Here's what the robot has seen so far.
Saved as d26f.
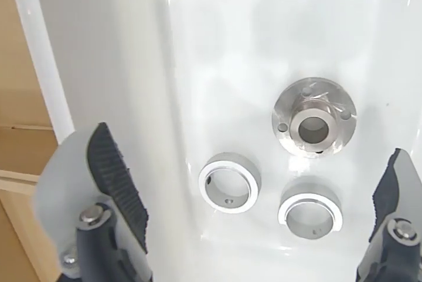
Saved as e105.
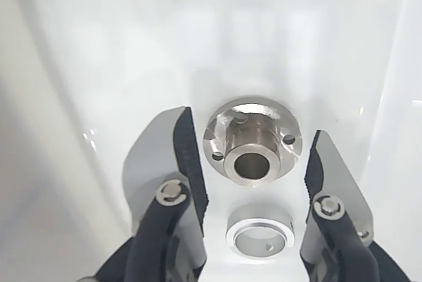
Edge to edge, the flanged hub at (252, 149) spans 0.053 m.
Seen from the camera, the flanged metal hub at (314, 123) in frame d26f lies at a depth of 0.179 m.
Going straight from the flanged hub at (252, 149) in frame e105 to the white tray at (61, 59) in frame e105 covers 0.111 m.
